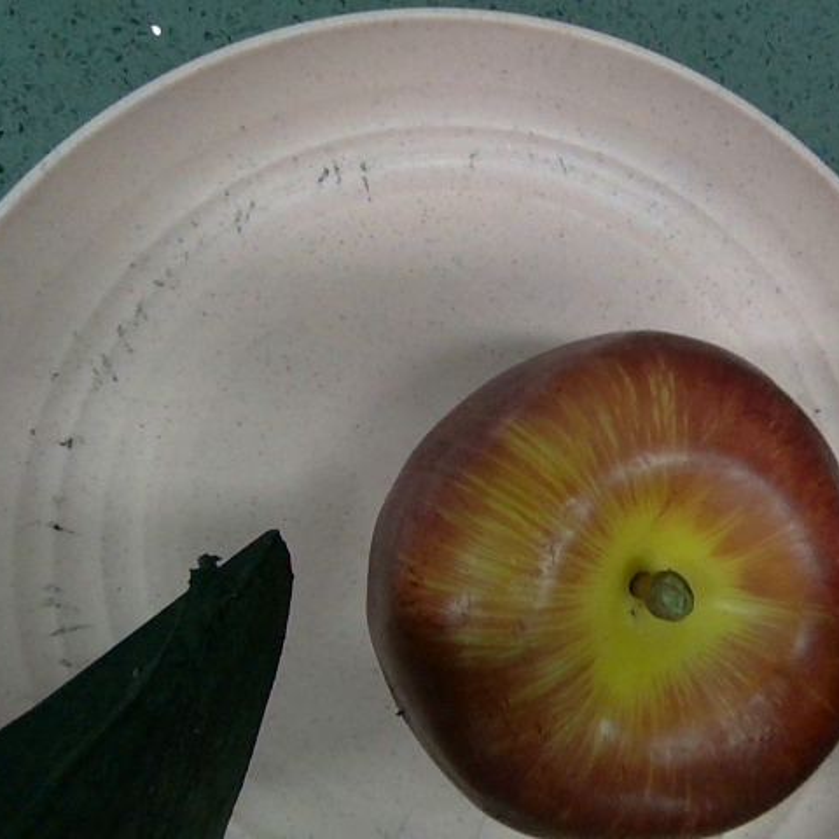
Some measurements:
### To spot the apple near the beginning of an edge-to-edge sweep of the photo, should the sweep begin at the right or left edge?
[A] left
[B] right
B

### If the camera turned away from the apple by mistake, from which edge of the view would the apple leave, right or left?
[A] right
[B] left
A

